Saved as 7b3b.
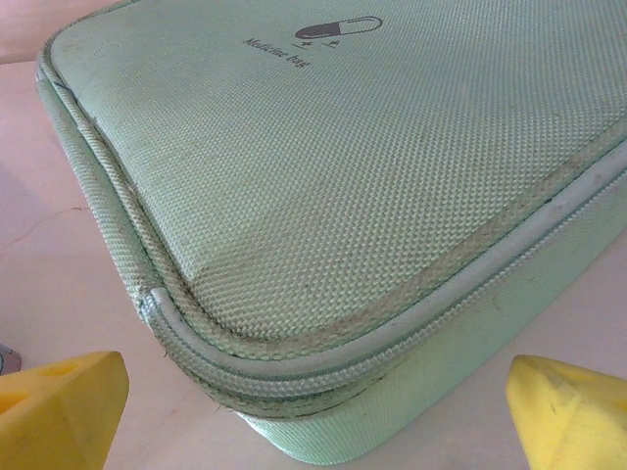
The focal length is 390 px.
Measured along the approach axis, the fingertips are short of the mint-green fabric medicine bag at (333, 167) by 3.6 cm.
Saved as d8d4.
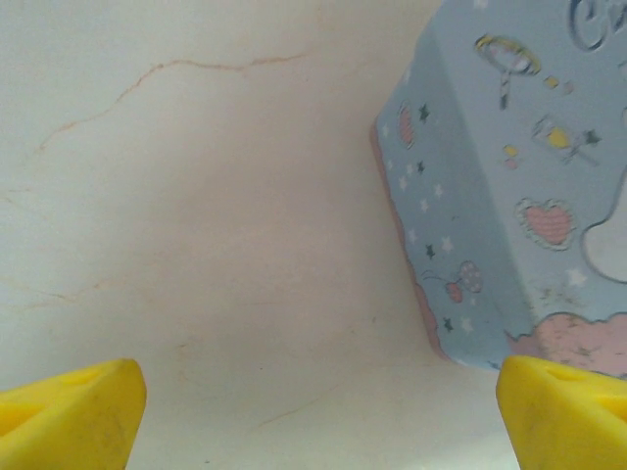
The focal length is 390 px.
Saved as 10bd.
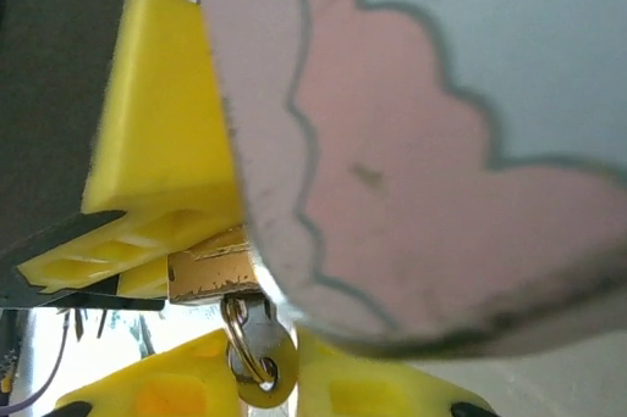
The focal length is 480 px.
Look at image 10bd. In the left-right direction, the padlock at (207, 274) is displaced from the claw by 1.1 cm to the left.
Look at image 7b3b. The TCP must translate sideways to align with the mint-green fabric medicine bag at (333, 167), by 0.4 cm to the right.
